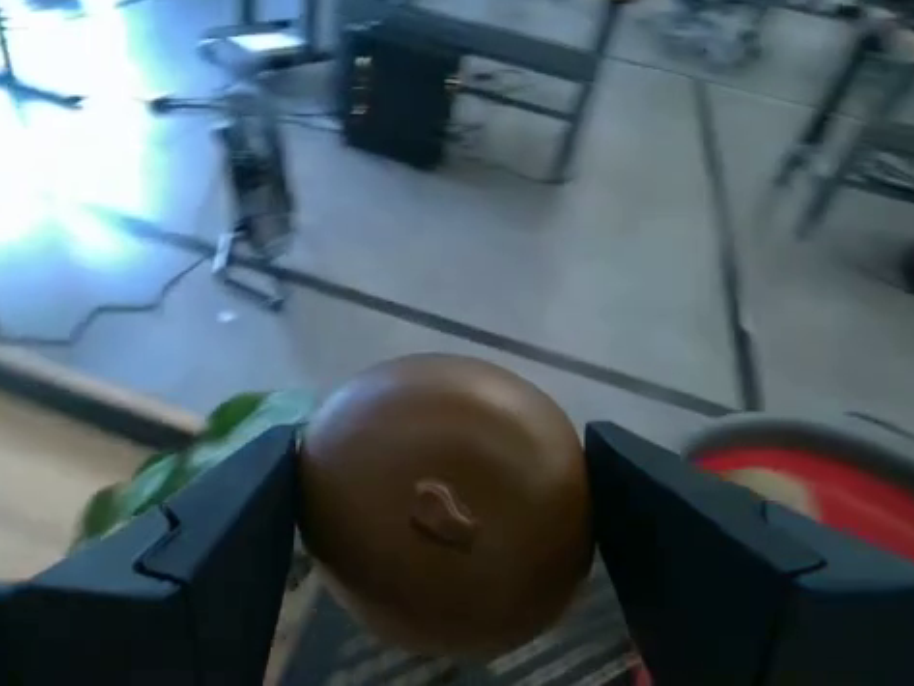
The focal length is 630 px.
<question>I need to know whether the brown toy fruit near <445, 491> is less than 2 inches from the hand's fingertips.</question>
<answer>yep</answer>
